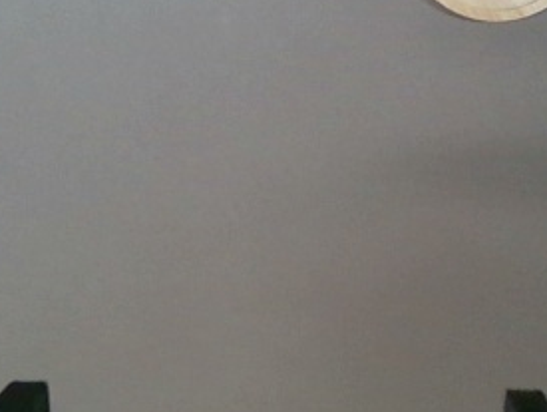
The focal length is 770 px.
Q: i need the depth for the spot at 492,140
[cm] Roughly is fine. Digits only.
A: 57
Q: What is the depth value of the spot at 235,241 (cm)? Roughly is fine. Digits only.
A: 61
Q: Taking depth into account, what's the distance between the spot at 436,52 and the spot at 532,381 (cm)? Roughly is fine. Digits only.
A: 28
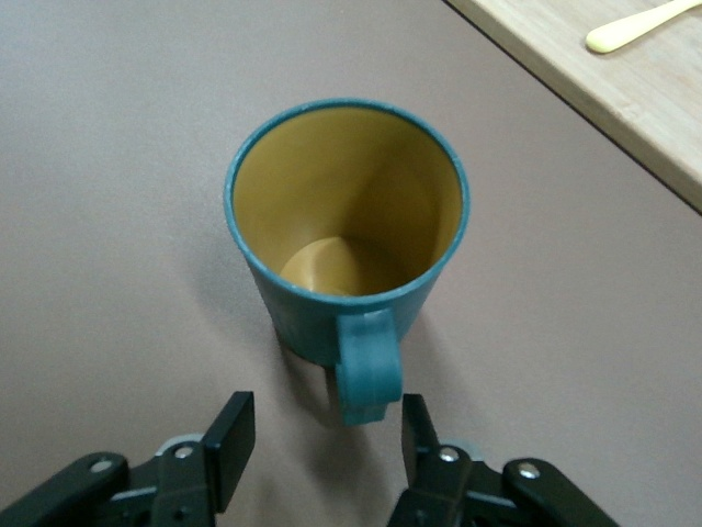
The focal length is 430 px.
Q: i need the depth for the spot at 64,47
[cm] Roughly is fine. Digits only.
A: 31
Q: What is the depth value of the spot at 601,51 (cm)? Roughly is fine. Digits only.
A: 30
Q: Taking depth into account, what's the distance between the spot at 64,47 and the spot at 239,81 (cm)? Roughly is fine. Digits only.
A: 13
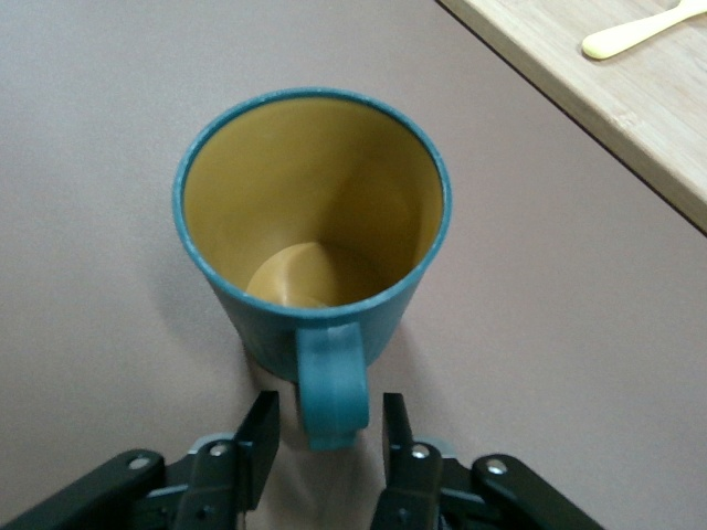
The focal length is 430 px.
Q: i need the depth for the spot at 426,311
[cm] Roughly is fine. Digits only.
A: 21
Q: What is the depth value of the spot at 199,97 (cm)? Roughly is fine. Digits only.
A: 27
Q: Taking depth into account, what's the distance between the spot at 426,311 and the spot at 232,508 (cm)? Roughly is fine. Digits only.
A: 14
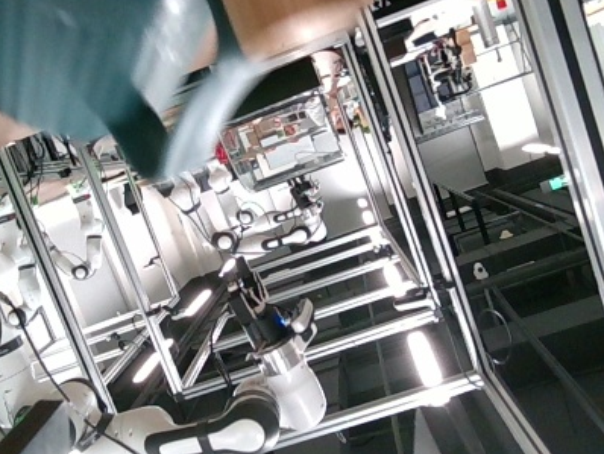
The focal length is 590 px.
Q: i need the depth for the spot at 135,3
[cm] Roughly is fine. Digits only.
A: 14
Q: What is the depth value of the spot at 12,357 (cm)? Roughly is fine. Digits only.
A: 112
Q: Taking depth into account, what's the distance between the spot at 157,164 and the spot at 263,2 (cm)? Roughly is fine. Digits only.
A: 8
